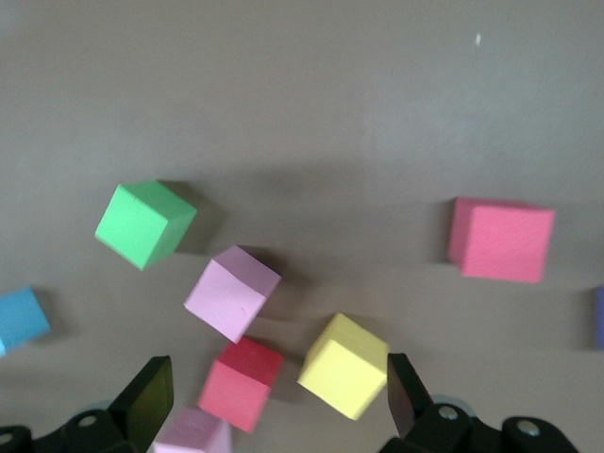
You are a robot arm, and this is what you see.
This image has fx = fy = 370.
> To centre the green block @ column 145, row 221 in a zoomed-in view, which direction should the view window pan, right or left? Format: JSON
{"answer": "left"}
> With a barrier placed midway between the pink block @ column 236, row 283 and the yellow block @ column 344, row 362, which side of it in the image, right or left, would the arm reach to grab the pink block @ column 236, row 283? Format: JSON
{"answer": "left"}
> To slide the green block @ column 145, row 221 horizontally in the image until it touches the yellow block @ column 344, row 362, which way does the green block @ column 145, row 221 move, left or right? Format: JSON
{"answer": "right"}
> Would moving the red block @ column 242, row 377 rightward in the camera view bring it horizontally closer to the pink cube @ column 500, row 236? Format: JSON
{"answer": "yes"}
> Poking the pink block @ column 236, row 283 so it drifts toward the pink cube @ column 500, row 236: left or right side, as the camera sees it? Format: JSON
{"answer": "left"}
